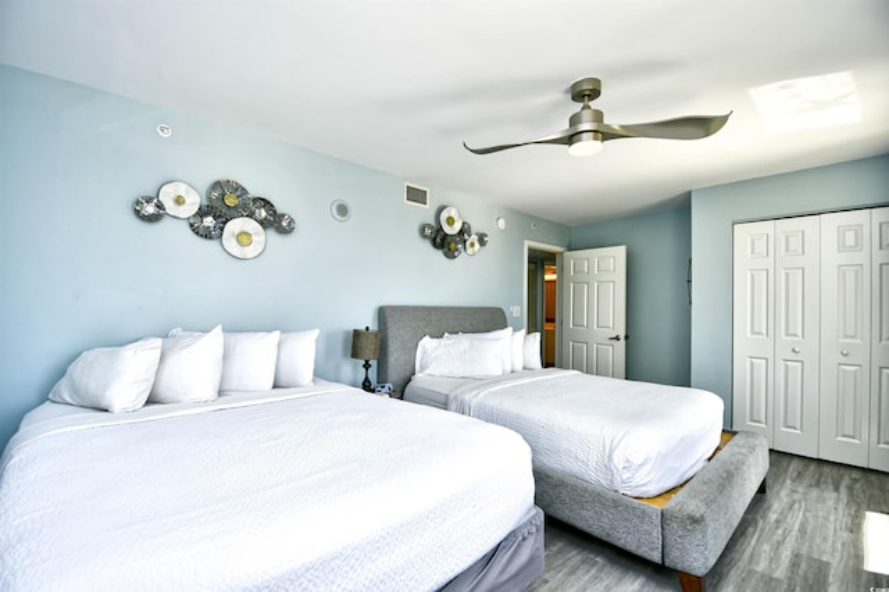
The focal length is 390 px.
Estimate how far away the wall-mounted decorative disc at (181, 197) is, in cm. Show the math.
Edges: (157, 199), (200, 199)
Physical size: about 27.6 cm
Size in pixels = 200 - 157 = 43 px
Distance from the camera = focal length * physical size / size in pixels = 390 * 27.6 / 43 = 250.3 cm
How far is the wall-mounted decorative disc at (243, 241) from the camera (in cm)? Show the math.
Edges: (220, 239), (266, 239)
Physical size: about 31.9 cm
Size in pixels = 266 - 220 = 46 px
Distance from the camera = focal length * physical size / size in pixels = 390 * 31.9 / 46 = 270.5 cm
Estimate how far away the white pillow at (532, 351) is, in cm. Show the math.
Edges: (531, 332), (532, 370)
Physical size: about 36.0 cm
Size in pixels = sqrt((532 - 531)^2 + (370 - 332)^2) = 38 px
Distance from the camera = focal length * physical size / size in pixels = 390 * 36.0 / 38 = 369.5 cm
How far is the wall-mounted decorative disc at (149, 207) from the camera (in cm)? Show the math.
Edges: (132, 210), (165, 210)
Physical size: about 19.5 cm
Size in pixels = 165 - 132 = 33 px
Distance from the camera = focal length * physical size / size in pixels = 390 * 19.5 / 33 = 230.5 cm
